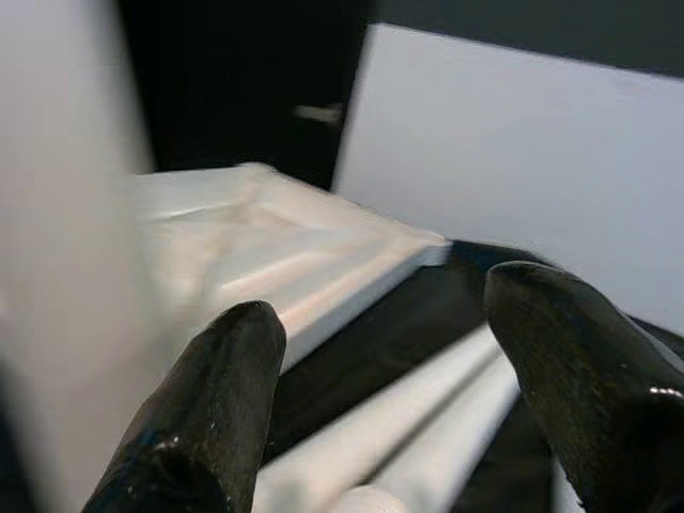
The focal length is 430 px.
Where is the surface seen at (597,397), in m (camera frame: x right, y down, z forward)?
(0.038, 0.022, 0.062)

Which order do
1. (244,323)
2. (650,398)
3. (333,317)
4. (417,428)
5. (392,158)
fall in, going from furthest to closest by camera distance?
(392,158), (333,317), (417,428), (244,323), (650,398)

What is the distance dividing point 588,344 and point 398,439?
19.4cm

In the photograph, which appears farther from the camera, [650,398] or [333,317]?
[333,317]

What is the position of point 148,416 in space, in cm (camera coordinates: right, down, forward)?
(-2.7, 2.5, 6.2)

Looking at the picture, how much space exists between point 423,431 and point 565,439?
7.68 inches

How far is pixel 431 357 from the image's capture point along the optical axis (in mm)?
385

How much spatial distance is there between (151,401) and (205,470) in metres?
0.013

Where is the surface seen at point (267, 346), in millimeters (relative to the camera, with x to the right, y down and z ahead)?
(-14, 21, 87)

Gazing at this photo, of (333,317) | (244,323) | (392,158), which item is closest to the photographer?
(244,323)

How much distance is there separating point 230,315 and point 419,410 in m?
0.206

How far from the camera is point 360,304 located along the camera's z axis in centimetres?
43.5

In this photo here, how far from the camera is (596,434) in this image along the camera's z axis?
63 millimetres

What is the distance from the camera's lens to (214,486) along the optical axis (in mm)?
59

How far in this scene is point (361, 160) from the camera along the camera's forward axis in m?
0.834

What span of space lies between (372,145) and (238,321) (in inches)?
30.31

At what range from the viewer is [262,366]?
0.083 meters

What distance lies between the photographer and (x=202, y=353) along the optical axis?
0.238 ft

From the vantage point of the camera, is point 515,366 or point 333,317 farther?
point 333,317

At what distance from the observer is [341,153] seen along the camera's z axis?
853 millimetres

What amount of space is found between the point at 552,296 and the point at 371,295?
0.388 metres

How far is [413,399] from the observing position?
0.269 metres
